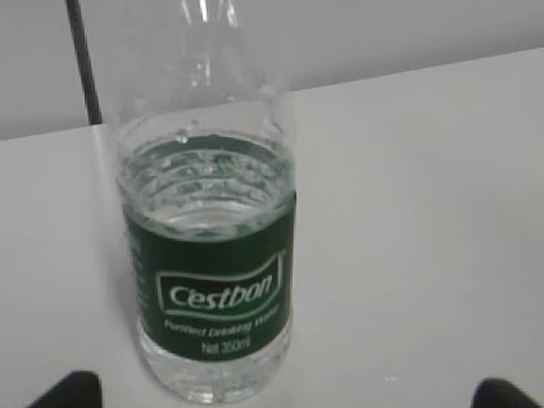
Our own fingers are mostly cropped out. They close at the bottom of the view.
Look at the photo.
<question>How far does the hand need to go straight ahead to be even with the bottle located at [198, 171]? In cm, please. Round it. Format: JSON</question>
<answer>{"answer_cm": 8}</answer>
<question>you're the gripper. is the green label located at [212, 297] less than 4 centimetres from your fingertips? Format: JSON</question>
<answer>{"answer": false}</answer>
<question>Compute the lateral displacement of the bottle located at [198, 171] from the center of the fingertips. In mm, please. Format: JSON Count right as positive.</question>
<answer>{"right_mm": -27}</answer>
